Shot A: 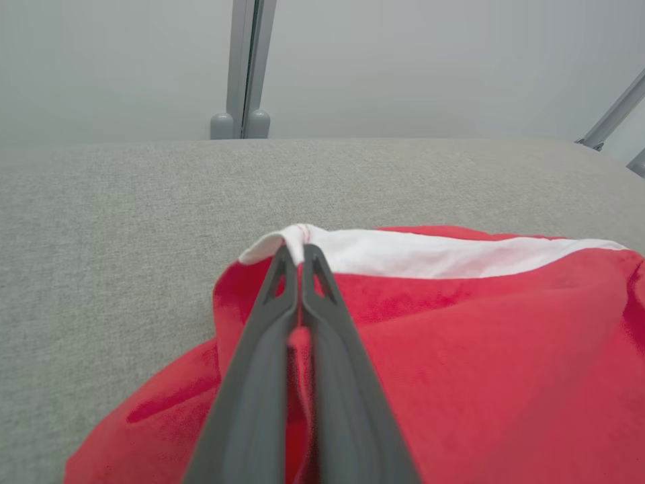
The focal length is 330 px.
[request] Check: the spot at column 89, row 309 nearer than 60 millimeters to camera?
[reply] No
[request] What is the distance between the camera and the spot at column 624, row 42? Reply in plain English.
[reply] It's 791 millimeters away.
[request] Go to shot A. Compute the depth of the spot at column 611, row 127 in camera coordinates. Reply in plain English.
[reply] 1027 millimeters.
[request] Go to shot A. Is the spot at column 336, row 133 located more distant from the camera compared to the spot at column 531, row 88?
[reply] No
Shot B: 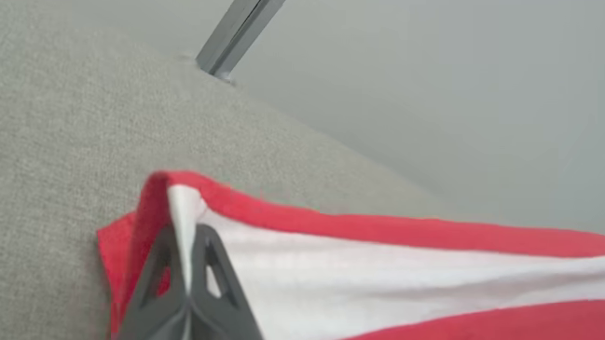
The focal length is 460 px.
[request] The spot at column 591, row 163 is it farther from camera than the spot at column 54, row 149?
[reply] Yes
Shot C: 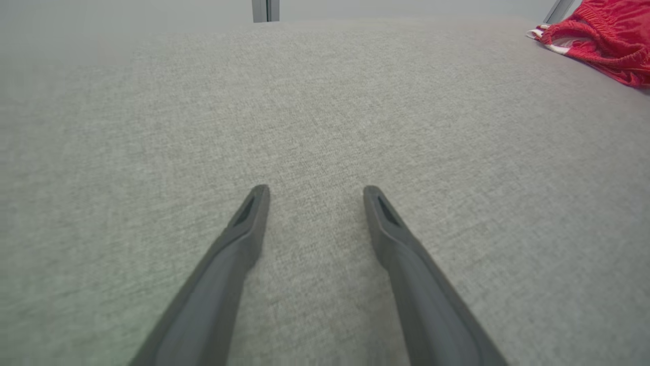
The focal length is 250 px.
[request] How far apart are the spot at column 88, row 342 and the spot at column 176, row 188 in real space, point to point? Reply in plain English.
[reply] Somewhere around 56 millimeters.
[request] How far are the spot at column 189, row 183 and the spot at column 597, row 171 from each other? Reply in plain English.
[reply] Estimated: 225 millimeters.
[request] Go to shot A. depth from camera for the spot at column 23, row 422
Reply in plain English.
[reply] About 117 millimeters from the camera.
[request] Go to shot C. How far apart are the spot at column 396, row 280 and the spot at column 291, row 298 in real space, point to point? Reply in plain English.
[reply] Around 35 millimeters, point to point.
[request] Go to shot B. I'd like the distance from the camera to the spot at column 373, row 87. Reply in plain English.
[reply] I'd say 778 millimeters.
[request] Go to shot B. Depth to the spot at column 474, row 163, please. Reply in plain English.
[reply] The spot at column 474, row 163 sits about 940 millimeters away.
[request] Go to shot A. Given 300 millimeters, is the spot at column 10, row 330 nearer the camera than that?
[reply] Yes
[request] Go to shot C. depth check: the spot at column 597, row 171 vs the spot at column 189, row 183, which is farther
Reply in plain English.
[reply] The spot at column 597, row 171 is more distant.
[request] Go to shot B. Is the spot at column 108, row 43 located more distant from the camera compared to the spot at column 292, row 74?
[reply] No
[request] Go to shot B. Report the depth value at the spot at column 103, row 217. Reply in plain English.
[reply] Close to 177 millimeters.
